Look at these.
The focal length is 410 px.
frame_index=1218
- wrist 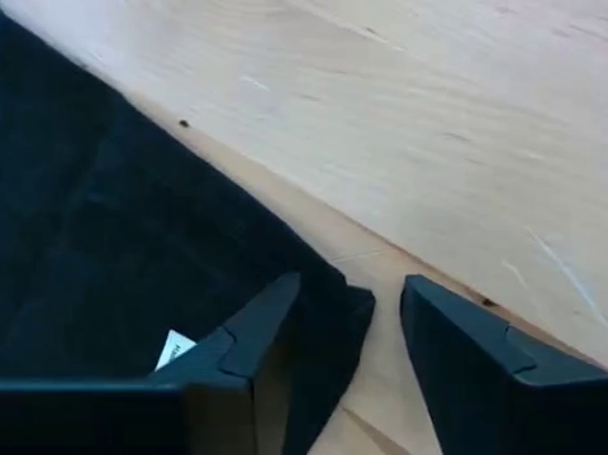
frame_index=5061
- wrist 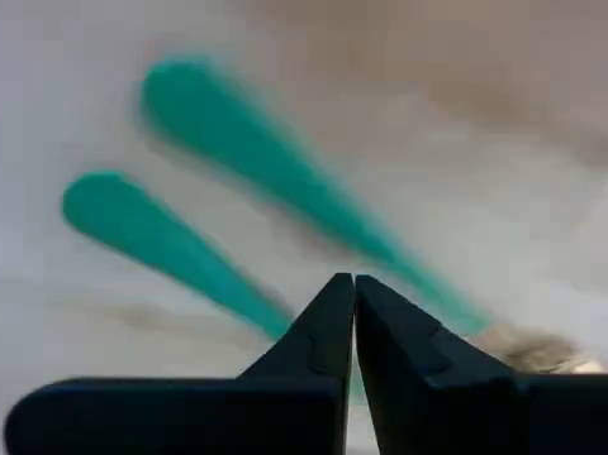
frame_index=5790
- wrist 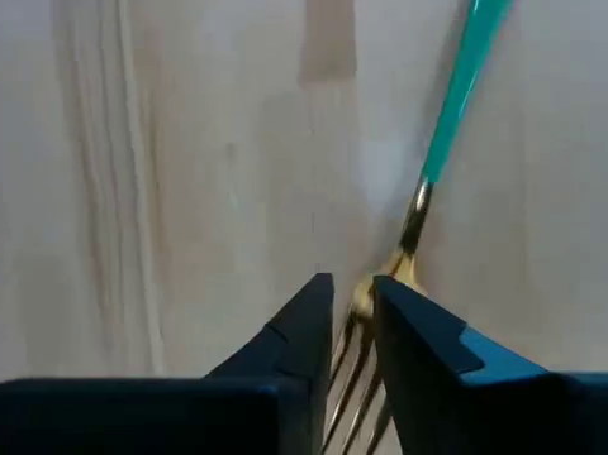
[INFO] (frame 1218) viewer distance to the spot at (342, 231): 0.112 m
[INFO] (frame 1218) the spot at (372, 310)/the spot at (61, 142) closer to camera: The spot at (372, 310)
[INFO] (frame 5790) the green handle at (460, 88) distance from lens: 0.114 m
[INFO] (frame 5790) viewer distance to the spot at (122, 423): 0.035 m
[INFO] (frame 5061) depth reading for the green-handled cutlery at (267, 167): 0.105 m
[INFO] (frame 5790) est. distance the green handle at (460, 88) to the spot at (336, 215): 0.054 m
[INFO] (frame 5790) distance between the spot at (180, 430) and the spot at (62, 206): 0.193 m
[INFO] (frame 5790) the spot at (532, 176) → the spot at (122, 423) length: 0.115 m
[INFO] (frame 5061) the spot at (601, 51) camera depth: 0.092 m
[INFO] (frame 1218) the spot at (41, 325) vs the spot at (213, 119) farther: The spot at (41, 325)
